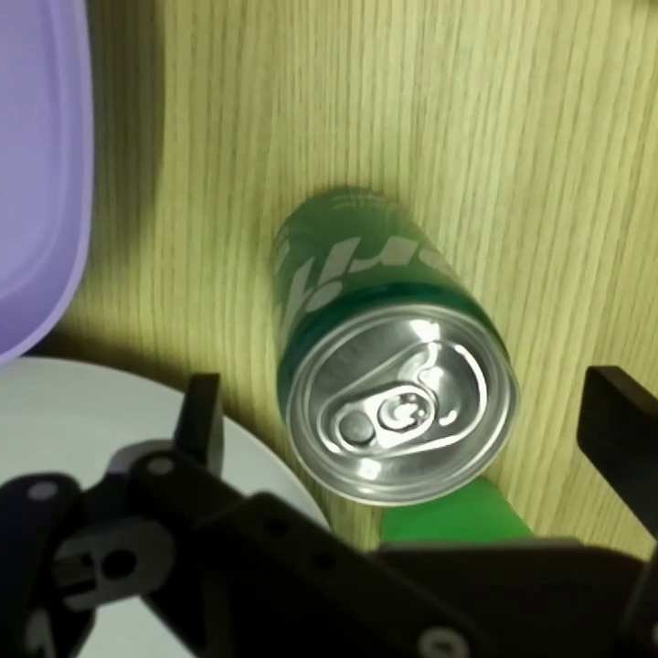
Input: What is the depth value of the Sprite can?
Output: about 5.9 in
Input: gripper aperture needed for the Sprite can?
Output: about 2.0 in
